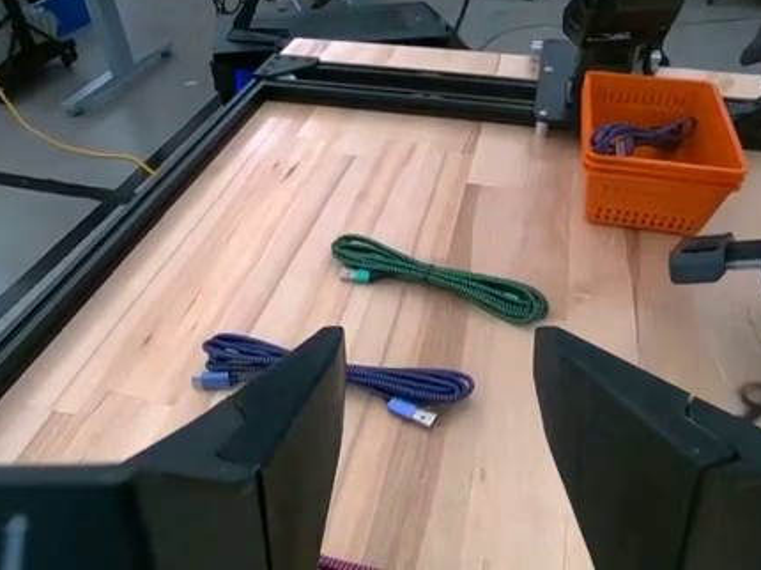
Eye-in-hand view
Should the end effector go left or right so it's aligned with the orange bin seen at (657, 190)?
right
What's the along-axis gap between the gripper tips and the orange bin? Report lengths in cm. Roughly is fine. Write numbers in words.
thirty-three centimetres
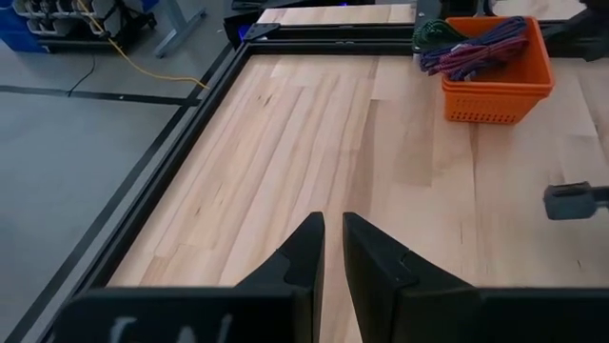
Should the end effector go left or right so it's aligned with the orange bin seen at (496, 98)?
right
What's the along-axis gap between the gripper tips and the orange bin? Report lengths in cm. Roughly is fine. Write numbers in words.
twenty-eight centimetres
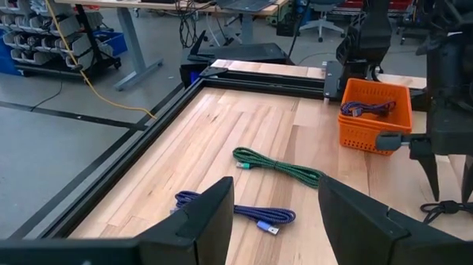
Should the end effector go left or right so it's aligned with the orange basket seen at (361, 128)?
right
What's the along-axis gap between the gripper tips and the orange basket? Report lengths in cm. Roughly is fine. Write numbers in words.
thirty-three centimetres
